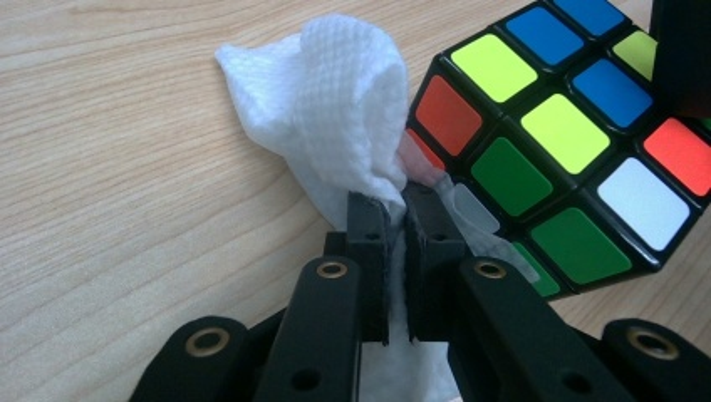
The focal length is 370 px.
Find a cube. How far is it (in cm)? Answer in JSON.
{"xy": [544, 141], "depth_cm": 6.8}
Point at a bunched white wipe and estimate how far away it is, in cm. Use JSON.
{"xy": [336, 109], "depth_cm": 7.0}
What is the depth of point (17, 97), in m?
0.115
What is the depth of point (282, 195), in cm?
11.6
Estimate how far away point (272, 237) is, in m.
0.109
